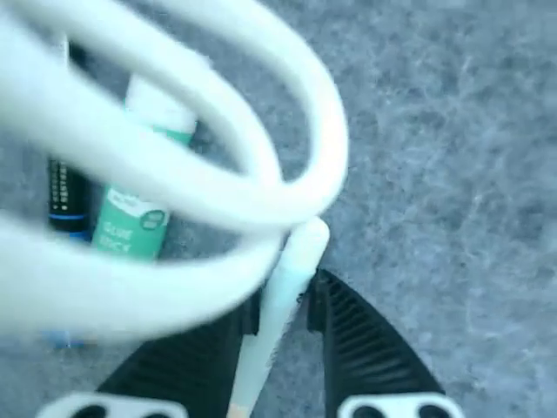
Given 200 millimetres, is the slim white stick located at (300,248) nearer the camera than that? yes
Given 50 millimetres, is pixel (295,142) nearer the camera than that? no
Given 300 millimetres, is pixel (541,370) nearer the camera than that? yes
Given 200 millimetres, is pixel (385,176) nearer the camera than that? yes
Given 220 millimetres, is pixel (305,137) nearer the camera than that? yes
Given 47 millimetres, is pixel (312,106) nearer the camera than that? no
depth of pixel (374,117)
Tell me briefly. Estimated at 114 millimetres.
Checking: how far is pixel (130,212) from my camera right now? Tell me briefly. Maybe 112 millimetres.
